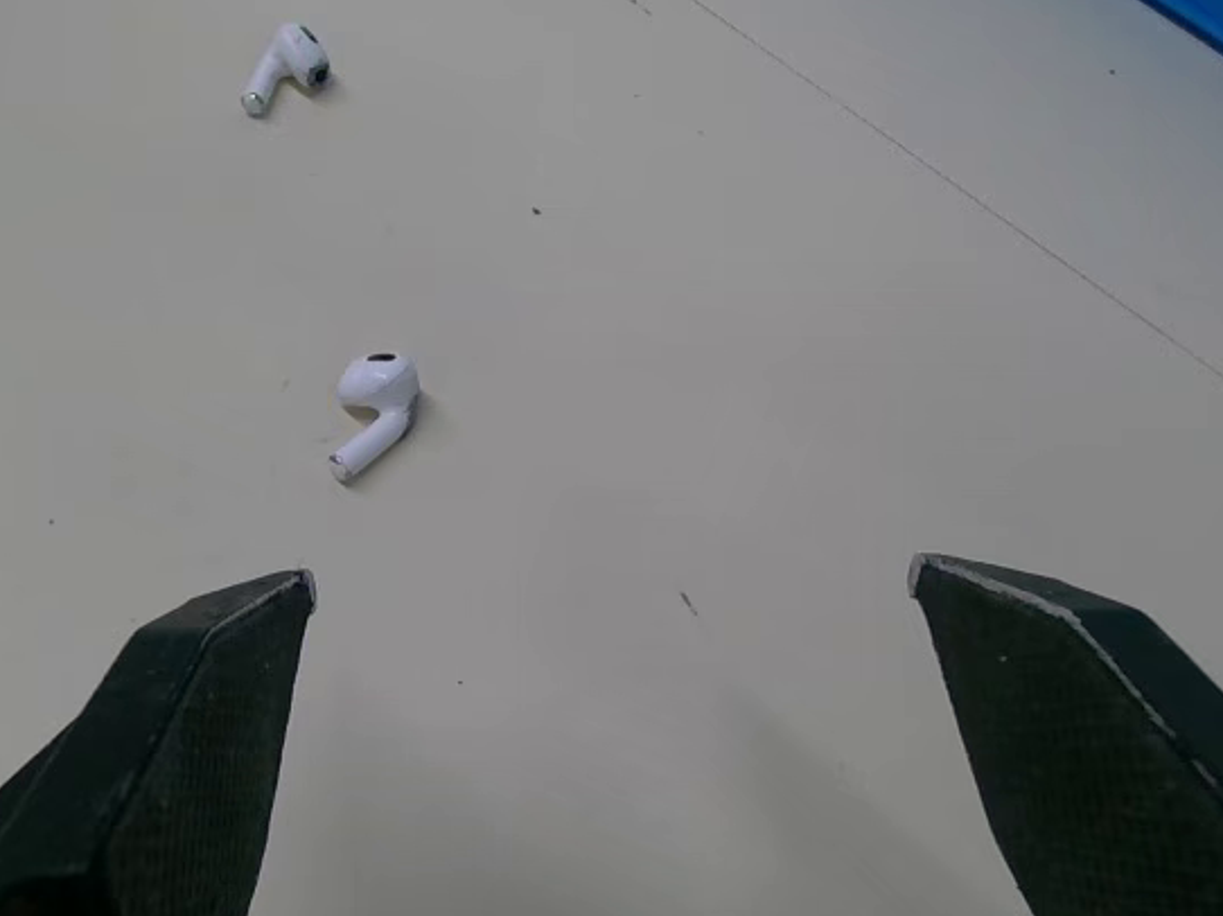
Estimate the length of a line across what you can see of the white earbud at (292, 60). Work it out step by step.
Physical size: about 2.2 cm
Edges: (249, 82), (322, 45)
Size in pixels = sqrt((322 - 249)^2 + (82 - 45)^2) = 82 px
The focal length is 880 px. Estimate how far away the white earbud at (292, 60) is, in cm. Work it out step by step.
Distance from the camera = focal length * physical size / size in pixels = 880 * 2.2 / 82 = 23.6 cm
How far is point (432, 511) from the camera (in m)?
0.18
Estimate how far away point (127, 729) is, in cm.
6.5
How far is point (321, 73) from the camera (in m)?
0.24
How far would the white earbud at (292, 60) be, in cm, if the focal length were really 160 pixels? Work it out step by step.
Distance from the camera = focal length * physical size / size in pixels = 160 * 2.2 / 82 = 4.3 cm
